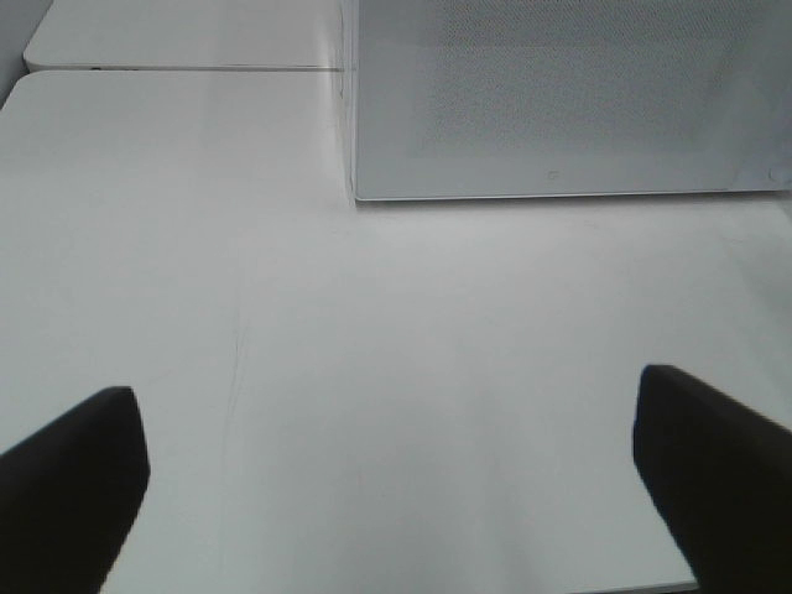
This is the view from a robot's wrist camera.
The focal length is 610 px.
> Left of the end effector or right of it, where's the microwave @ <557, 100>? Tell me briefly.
Easy: right.
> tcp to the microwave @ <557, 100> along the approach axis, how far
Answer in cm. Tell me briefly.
It's 40.0 centimeters.
